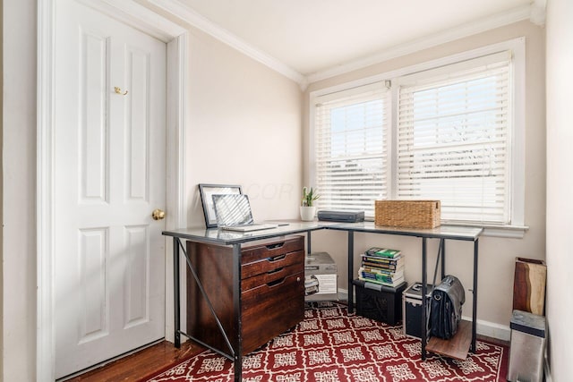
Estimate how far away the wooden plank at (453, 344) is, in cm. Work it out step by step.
Endpoints: (426, 342), (471, 342)
True size ≈ 29.2 cm
Size in the image = 471 - 426 = 45 px
Focal length ≈ 300 px
Depth = focal length * true size / size in the image = 300 * 29.2 / 45 = 194.7 cm
